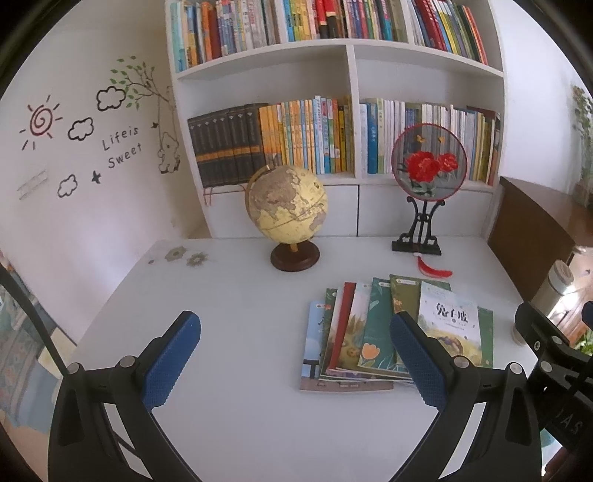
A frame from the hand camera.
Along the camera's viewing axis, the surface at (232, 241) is 749 mm out.
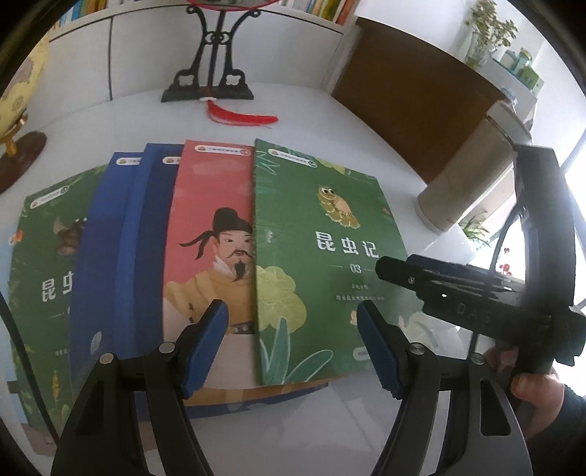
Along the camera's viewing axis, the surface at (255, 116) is 282 mm out.
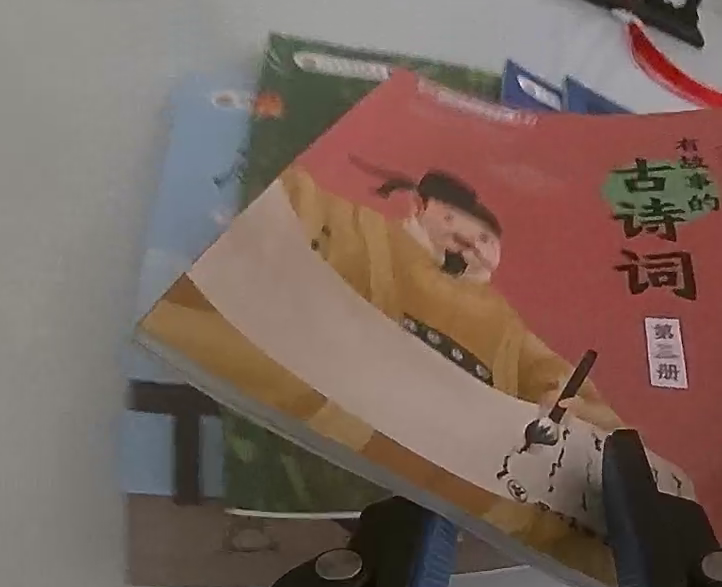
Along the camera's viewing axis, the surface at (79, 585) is 153 mm out.
